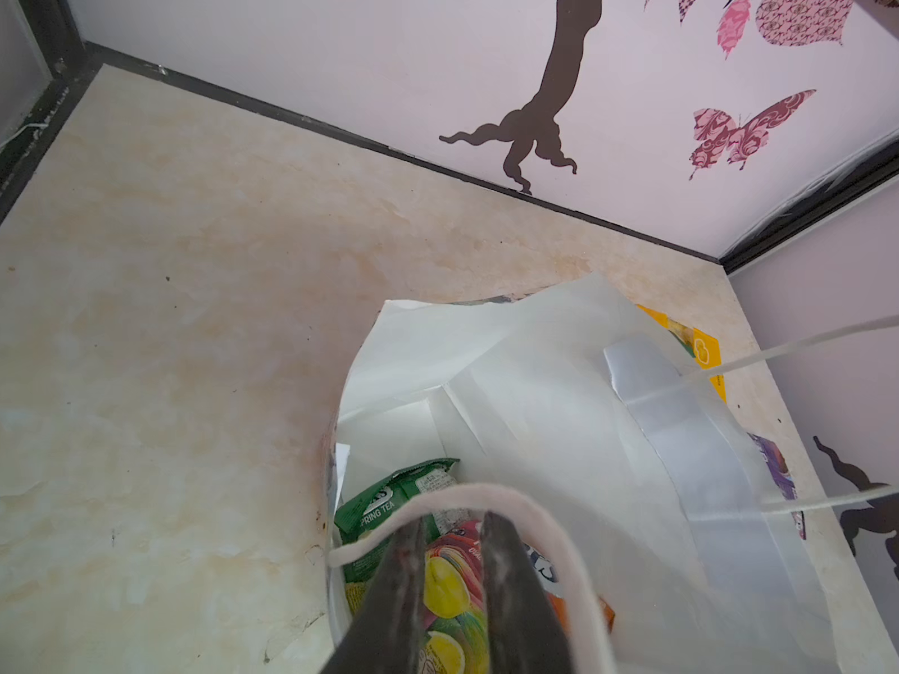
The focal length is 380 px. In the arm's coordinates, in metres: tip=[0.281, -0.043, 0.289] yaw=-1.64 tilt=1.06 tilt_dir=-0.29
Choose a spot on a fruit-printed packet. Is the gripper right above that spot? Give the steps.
Fruit-printed packet: pixel (449, 583)
Going straight down, the gripper lands at: (326, 562)
Error right in the image: about 0.069 m
Error up in the image: about -0.012 m
Image right, in the arm's axes = (cos(yaw), sin(yaw)) = (cos(-1.64), sin(-1.64)) = (-0.069, -0.998)
Image up, in the arm's axes = (-sin(yaw), cos(yaw)) = (0.998, -0.069)
Move = error right * image right + error up * image up = 0.069 * (-0.069, -0.998) + (-0.012) * (0.998, -0.069) = (-0.017, -0.068) m
Goal = tip + move = (0.281, -0.043) + (-0.017, -0.068) = (0.264, -0.111) m
Distance to move = sqrt((-0.017)^2 + (-0.068)^2) = 0.070 m
Lined up (within 0.02 m)? 0.070 >= 0.02, so no
